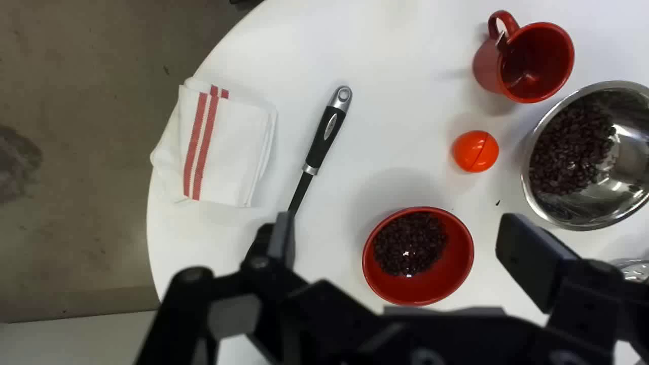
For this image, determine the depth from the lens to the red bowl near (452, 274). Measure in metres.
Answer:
Approx. 0.581 metres
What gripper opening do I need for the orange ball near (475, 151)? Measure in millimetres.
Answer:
Approx. 61 millimetres
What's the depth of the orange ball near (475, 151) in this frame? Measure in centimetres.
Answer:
Approx. 49.9 centimetres
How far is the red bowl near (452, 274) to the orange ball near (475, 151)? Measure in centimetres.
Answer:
Approx. 20.3 centimetres
